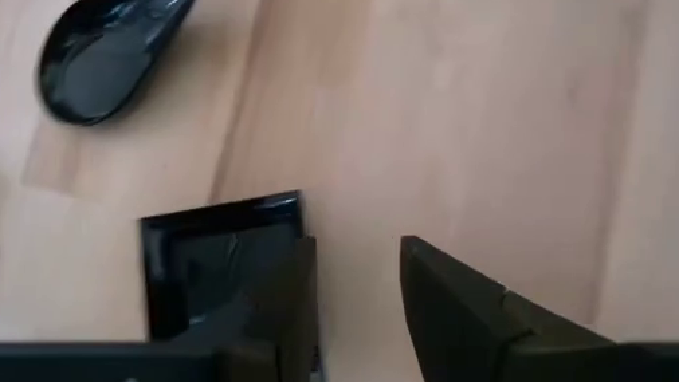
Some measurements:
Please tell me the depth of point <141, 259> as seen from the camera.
16.3 centimeters
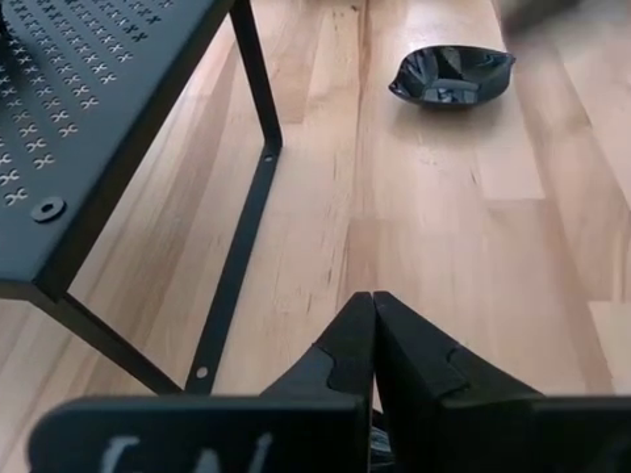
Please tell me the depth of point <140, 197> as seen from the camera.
33.2 centimeters
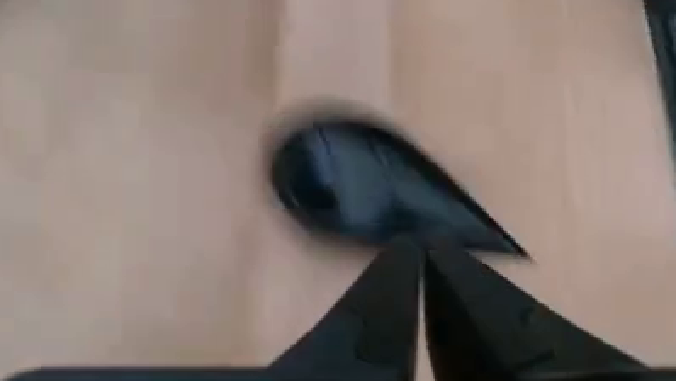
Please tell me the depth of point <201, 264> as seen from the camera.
18.8 centimeters
